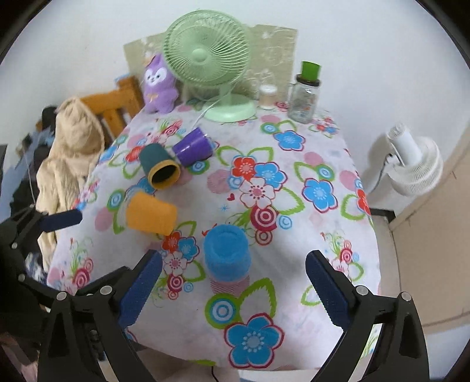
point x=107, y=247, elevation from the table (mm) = 0
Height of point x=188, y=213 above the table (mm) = 0
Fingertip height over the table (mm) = 153
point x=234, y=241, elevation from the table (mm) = 79
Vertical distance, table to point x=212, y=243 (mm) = 78
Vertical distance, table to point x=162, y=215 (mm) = 50
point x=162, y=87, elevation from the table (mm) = 98
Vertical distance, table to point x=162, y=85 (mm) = 104
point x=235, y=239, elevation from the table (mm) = 79
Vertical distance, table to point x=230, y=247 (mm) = 78
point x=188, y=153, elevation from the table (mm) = 42
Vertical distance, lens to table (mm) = 281
